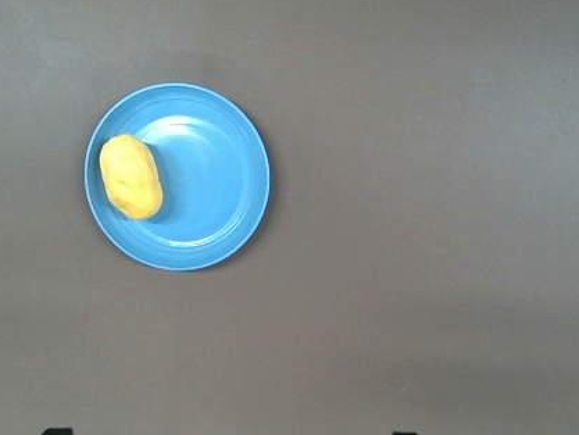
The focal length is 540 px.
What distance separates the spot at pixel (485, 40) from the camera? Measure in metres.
0.586
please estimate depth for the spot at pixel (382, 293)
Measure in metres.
0.615
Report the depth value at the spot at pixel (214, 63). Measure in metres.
0.584
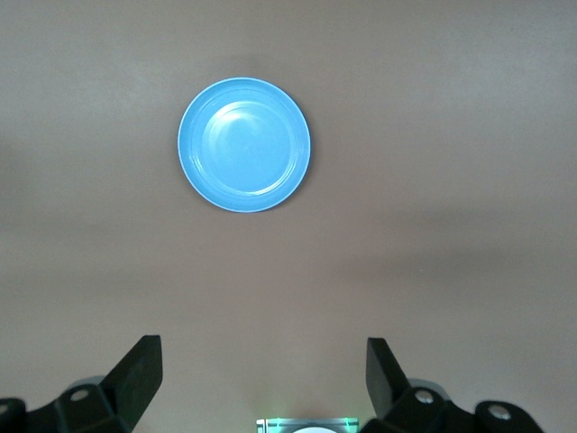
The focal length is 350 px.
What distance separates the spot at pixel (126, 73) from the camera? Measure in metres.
0.521
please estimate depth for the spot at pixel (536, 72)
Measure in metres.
0.516
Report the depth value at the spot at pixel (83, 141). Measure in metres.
0.546
